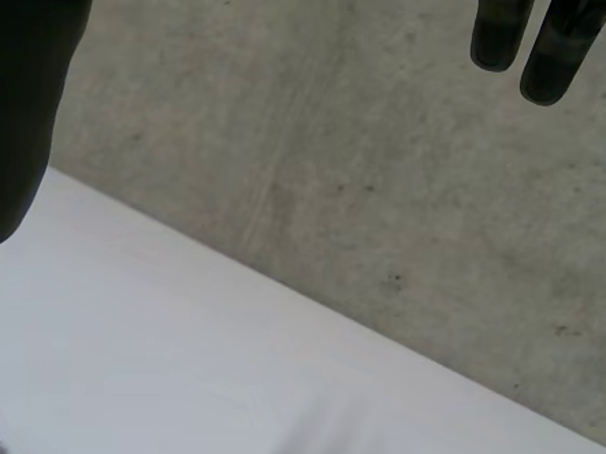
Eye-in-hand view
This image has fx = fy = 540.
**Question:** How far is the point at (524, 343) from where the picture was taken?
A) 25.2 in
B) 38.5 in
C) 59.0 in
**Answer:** A)

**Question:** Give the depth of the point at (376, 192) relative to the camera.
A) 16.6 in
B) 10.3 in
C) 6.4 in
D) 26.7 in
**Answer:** D)

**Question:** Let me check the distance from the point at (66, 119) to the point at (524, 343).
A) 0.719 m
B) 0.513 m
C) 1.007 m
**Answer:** A)

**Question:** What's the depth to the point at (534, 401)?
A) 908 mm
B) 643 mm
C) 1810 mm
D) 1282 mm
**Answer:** B)

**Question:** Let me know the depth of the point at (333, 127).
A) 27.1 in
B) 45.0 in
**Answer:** A)

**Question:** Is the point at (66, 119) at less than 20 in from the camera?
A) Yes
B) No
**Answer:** B)

